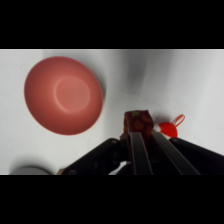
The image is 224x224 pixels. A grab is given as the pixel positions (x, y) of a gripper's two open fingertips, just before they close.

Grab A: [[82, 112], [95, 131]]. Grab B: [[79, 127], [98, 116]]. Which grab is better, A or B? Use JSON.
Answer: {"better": "A", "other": "too_narrow"}

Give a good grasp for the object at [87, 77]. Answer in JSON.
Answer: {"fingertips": [[64, 82], [88, 52]]}

